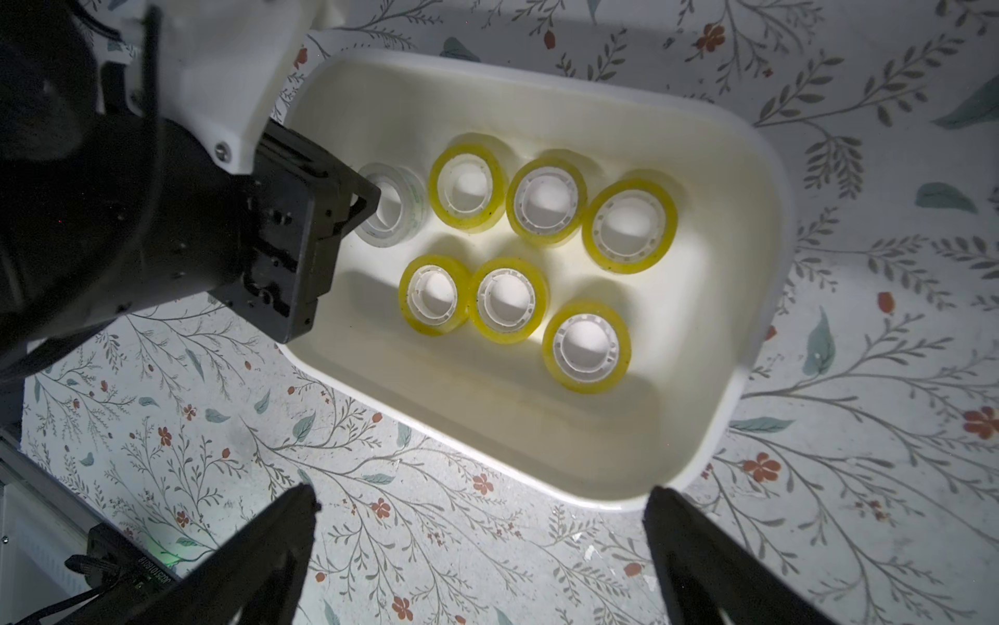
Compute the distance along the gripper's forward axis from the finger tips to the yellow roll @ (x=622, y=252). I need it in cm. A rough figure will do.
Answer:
12 centimeters
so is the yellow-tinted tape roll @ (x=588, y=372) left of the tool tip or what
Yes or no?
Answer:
no
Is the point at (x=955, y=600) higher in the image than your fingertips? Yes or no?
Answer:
no
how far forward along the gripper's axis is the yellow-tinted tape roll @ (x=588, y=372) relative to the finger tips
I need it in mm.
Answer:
104 millimeters
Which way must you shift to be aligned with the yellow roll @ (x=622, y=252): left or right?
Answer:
right
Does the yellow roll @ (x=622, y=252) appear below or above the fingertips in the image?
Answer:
above
